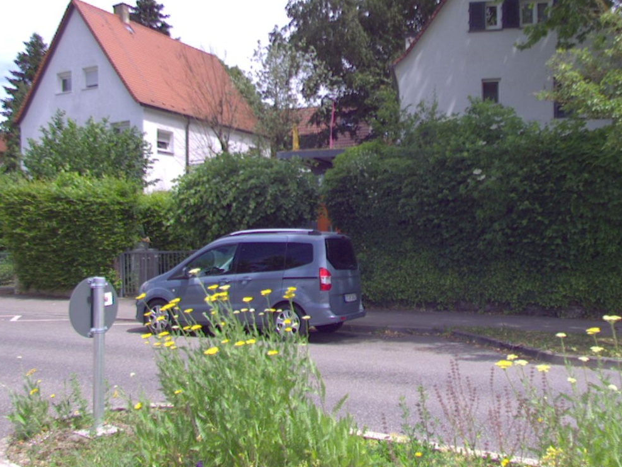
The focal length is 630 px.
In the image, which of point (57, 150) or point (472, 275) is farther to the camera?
point (57, 150)

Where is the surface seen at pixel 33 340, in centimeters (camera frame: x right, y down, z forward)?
(-444, 167, 1039)

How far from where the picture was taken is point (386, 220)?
12.8 metres

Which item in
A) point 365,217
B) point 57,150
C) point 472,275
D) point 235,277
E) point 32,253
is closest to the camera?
point 235,277

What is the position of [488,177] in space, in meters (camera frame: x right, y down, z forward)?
(3.34, -1.02, 11.58)

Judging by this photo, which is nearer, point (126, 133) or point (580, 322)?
point (580, 322)

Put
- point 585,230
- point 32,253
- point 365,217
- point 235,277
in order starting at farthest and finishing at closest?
point 32,253, point 365,217, point 585,230, point 235,277

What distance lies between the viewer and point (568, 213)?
36.5 ft

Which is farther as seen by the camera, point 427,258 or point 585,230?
point 427,258

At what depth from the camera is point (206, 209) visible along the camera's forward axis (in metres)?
14.4

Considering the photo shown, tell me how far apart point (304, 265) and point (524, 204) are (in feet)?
14.3

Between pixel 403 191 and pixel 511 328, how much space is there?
374 centimetres

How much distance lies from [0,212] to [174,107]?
8.82 meters

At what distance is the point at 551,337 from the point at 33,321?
35.5 ft

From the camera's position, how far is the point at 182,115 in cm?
2814

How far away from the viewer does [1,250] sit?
22.1 meters

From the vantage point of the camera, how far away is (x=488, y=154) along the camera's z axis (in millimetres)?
11635

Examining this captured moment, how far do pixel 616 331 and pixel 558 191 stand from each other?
267 cm

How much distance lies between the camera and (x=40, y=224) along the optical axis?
1790 cm

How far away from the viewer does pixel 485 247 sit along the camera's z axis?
1162 cm

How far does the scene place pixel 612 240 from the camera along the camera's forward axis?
10837mm

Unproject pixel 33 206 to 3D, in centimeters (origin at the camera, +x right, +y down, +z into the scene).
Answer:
(-775, -75, 1813)

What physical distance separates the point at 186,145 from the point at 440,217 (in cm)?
1843
